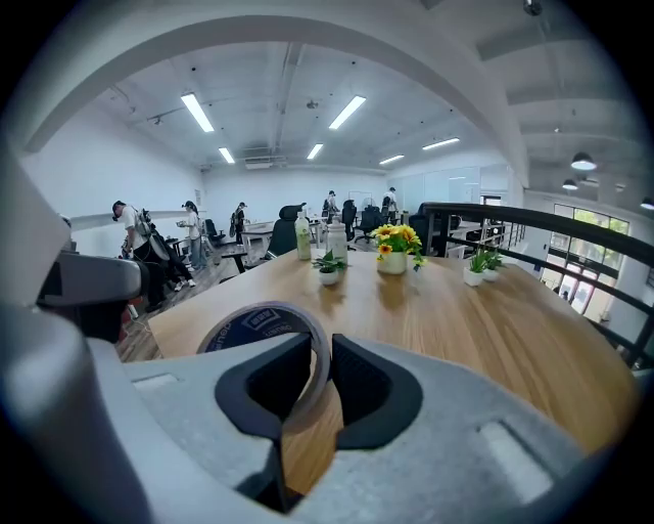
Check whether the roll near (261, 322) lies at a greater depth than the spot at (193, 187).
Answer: No.
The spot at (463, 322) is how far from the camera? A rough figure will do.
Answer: Around 25 cm.
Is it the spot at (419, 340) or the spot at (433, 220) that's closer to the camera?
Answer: The spot at (419, 340).
